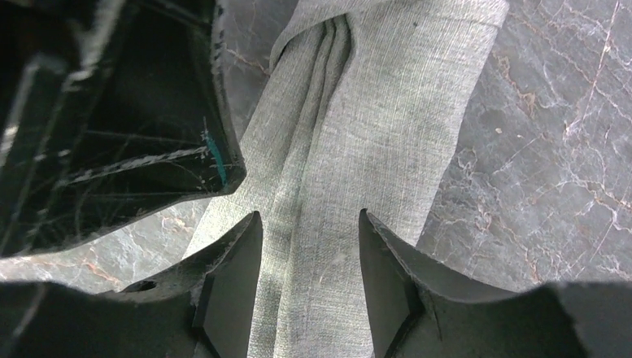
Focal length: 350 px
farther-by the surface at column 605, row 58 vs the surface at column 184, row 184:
0.069 metres.
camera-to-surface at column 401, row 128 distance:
0.161 metres.
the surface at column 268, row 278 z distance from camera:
0.166 metres.
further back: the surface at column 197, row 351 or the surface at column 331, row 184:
The surface at column 331, row 184.
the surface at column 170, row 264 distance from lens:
0.183 metres.
